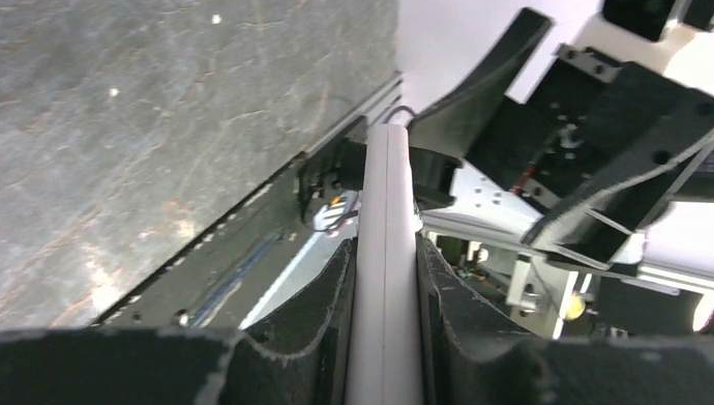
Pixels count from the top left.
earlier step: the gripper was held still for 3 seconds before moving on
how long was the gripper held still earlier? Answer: it was held still for 3 seconds.
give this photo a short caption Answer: wrist camera view beside robot hardware
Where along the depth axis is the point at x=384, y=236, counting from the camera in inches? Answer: 5 inches.
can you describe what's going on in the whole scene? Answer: the camera looks past a long pale grey bar with black parts on both sides of it. a mottled grey surface fills the left, and black mechanical parts with screws and cables are on the right. the background has white areas and some dark clutter.
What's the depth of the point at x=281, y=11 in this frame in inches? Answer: 15 inches.
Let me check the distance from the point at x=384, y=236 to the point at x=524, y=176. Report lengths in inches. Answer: 7 inches.
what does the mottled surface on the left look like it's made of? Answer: it looks like stone or a stone-effect laminate.
